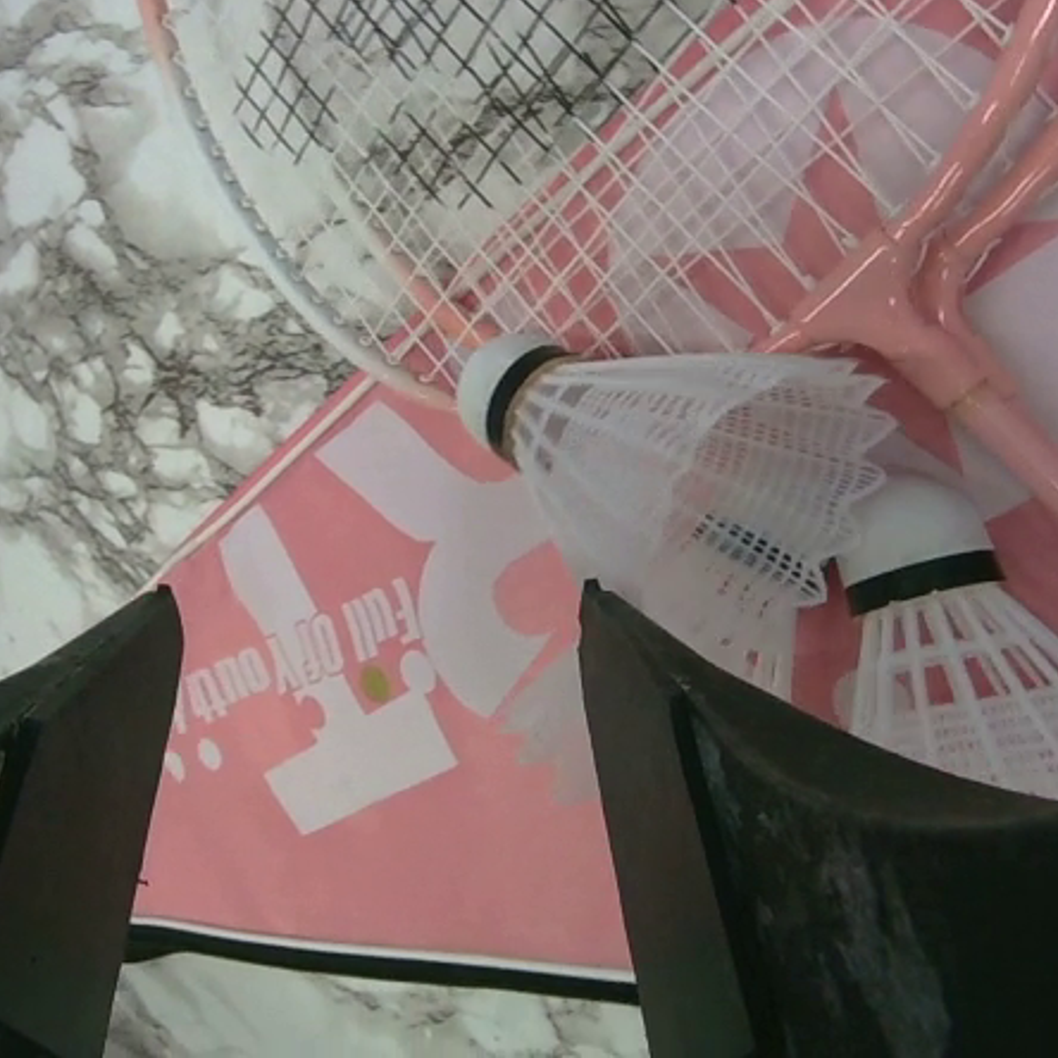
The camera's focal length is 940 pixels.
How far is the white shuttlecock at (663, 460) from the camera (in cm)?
18.1
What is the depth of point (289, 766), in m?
0.31
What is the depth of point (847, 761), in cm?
8.0
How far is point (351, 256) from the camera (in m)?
0.28
